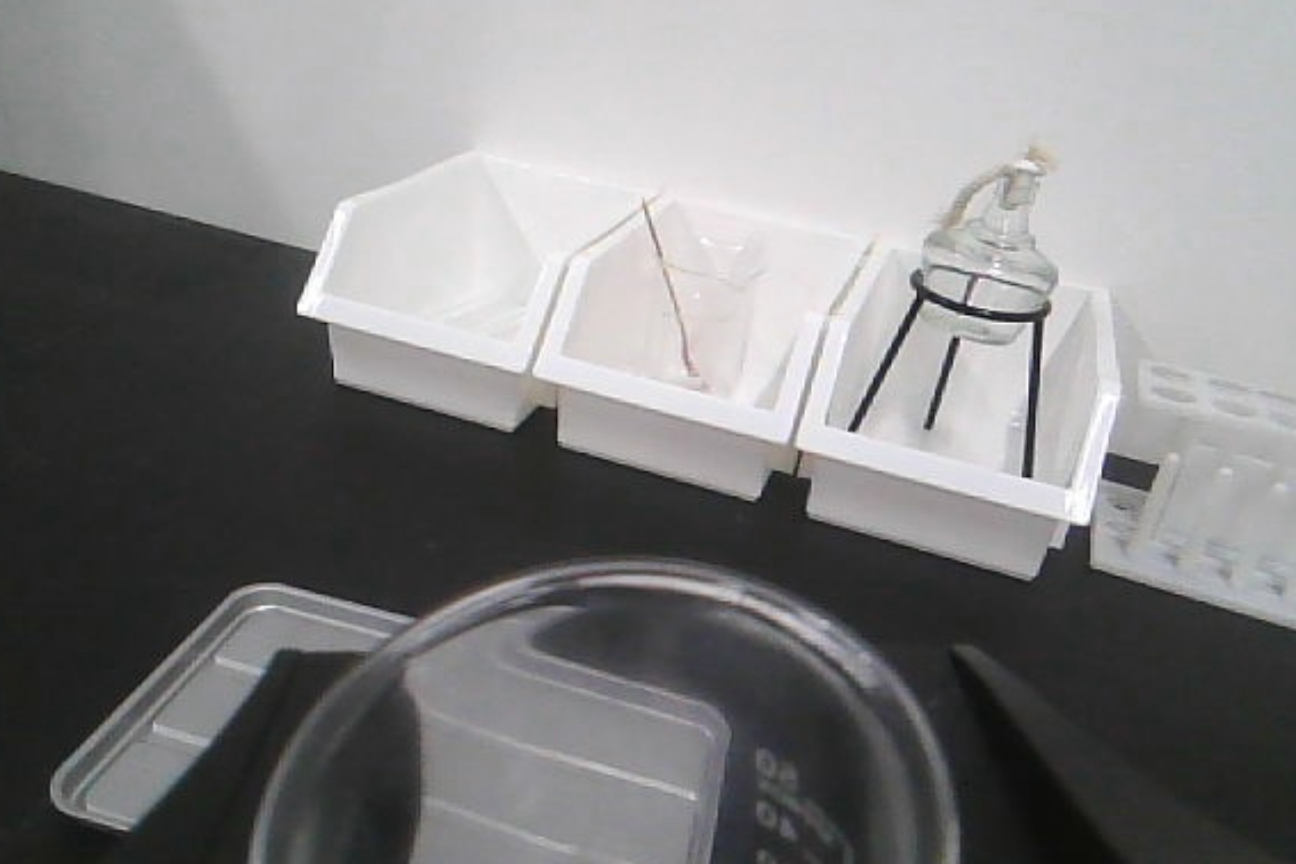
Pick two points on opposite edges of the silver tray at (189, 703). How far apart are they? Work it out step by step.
True size ≈ 14.5 cm
Edges: (53, 803), (334, 599)
Size in the image = √((334 − 53)² + (803 − 599)²) = 347 px
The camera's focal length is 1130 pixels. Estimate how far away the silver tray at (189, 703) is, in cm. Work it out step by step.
Depth = focal length × true size / size in the image = 1130 × 14.5 / 347 = 47.2 cm
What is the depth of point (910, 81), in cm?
75.0
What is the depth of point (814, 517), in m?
0.664
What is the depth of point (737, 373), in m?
0.782
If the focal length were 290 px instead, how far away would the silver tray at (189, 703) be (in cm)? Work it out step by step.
Depth = focal length × true size / size in the image = 290 × 14.5 / 347 = 12.1 cm
